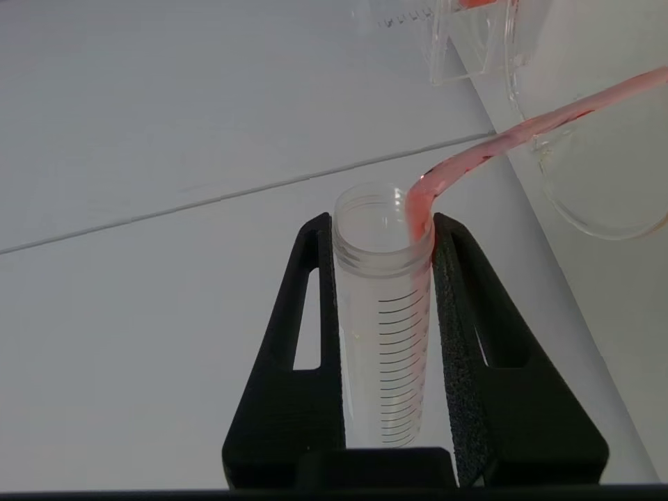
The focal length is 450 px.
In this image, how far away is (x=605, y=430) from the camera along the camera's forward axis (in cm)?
32.3

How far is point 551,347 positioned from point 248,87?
14.99 inches

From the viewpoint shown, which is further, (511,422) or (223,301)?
(223,301)

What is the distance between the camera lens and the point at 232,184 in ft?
1.418

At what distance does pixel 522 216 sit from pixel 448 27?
185 mm

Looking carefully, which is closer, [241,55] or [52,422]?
[52,422]

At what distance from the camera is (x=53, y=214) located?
439 mm

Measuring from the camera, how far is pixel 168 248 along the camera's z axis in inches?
16.36

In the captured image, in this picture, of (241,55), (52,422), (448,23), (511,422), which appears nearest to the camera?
(511,422)

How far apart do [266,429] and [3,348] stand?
17.00 inches

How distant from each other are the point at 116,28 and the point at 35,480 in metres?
0.458

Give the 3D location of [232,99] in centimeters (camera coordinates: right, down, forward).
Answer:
(-10.4, -15.7, 46.6)

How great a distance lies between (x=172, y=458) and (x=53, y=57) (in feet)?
1.464

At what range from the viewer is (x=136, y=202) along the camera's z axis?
0.434 metres

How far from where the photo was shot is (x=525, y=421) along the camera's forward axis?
6.8cm

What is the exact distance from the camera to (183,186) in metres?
0.436

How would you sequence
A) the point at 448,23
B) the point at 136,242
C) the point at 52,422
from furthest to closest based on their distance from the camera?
1. the point at 136,242
2. the point at 52,422
3. the point at 448,23

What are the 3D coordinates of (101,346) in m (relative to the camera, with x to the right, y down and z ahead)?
(-0.198, 0.082, 0.389)

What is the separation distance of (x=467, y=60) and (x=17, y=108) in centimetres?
46.4

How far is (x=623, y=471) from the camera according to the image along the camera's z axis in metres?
0.309

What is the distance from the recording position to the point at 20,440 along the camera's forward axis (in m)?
0.368

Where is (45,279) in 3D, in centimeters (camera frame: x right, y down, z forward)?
(-26.3, 2.6, 41.7)

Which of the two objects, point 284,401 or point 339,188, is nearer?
point 284,401
